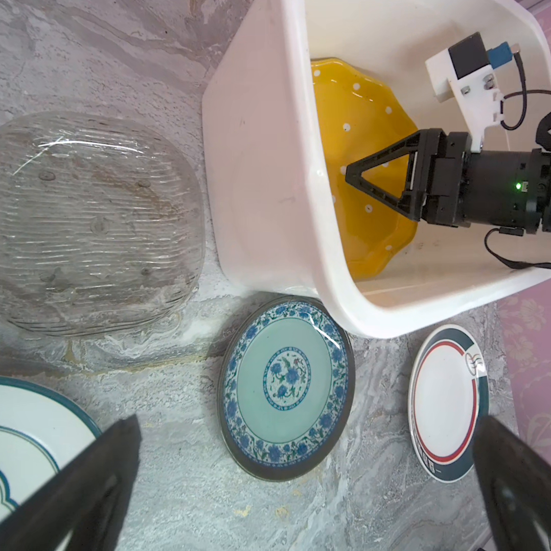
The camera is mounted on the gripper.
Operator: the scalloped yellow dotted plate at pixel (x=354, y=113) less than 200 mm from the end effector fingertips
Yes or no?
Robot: no
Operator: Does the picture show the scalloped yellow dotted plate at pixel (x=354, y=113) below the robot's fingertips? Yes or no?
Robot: no
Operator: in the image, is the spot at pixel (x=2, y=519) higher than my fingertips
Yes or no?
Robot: no
